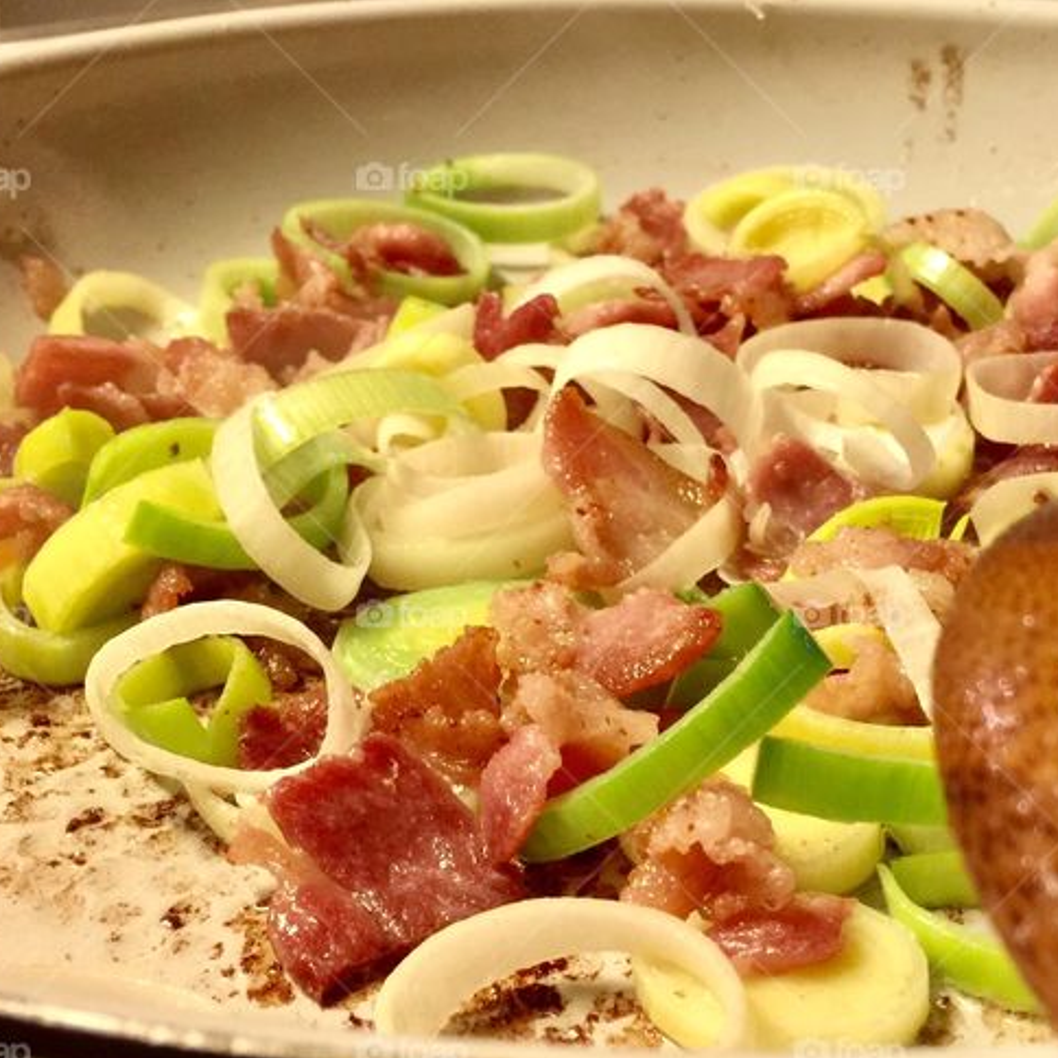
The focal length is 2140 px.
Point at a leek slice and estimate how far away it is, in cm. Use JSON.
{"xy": [685, 746], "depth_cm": 19.6}
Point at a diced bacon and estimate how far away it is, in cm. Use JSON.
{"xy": [385, 853], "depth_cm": 19.7}
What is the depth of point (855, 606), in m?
0.221
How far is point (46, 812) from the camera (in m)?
0.211
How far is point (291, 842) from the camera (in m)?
0.199
